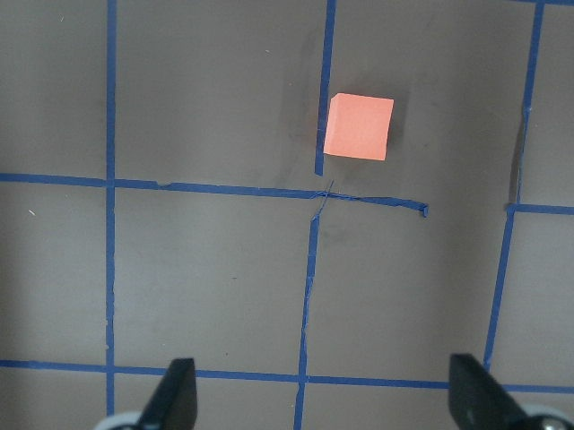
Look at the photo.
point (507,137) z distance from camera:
48.7 cm
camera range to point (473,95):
47.8 cm
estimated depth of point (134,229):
49.7 cm
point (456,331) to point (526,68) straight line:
32.4 cm
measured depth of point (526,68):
47.4 cm
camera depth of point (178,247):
50.1 cm
